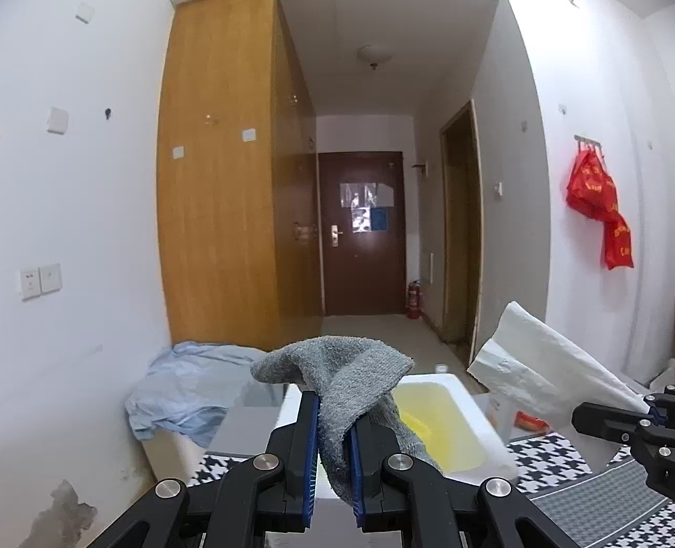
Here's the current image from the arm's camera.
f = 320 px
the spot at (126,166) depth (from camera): 1.10 m
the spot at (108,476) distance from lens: 0.78 m
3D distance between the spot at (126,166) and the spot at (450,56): 2.43 m
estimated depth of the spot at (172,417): 0.95 m
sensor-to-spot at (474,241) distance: 2.34 m
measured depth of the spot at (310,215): 3.02 m
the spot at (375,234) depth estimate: 3.87 m
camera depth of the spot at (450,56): 2.06 m
